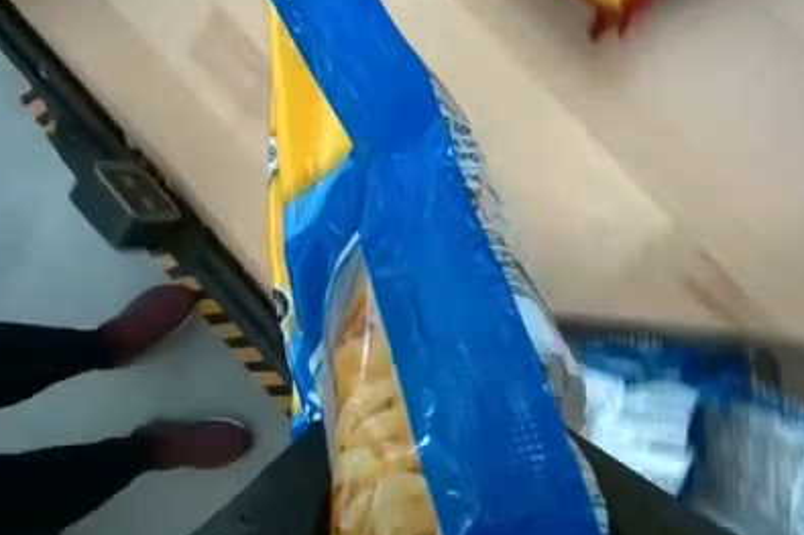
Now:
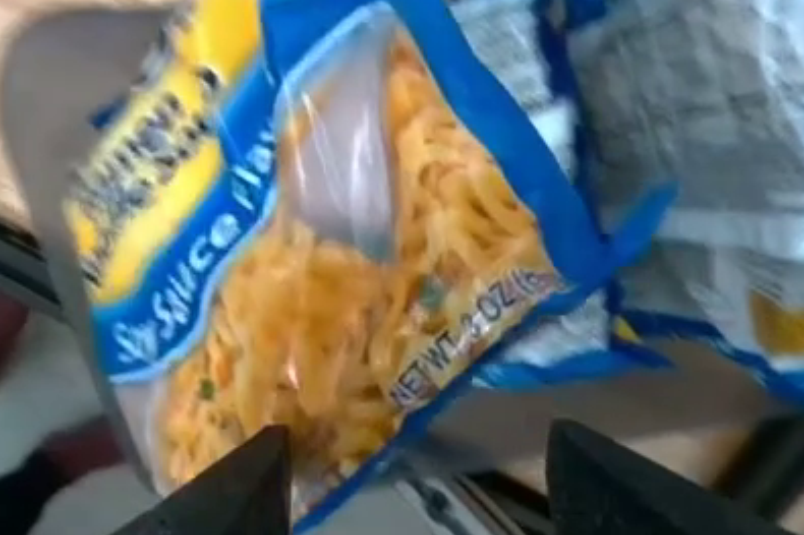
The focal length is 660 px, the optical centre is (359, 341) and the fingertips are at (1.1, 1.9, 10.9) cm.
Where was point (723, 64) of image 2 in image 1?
[777, 477]
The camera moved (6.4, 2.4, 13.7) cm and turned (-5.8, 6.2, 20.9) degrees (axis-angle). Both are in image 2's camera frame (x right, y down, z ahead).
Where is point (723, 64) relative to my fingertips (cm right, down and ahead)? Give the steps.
In image 1: (777, 477)
Lens distortion: small
Without the rotation = (777, 477) rotated by (5.8, -6.2, -20.9) degrees = (690, 269)
Parallax in y = 269 - 64 = 205 px
Pixels from centre = 269 - 341 = -72 px
Depth = (focal length * move down - pixels from centre * move ahead) / parallax = (660 * 2.4 - (-72) * 13.7) / 205 = (1584 - (-986.4)) / 205 = 2570.4 / 205 = 12.5 cm
Right of the camera = (x - centre x) * depth / focal length = (723 - 359) * 12.5 / 660 = 6.9 cm
Down from the camera = (y - centre y) * depth / focal length = (64 - 341) * 12.5 / 660 = -5.2 cm
From the fingertips = (right, down, depth) - fingertips = (6.9, -5.2, 12.5) - (1.1, 1.9, 10.9) = (5.8, -7.1, 1.6) cm
Between the fingers? no
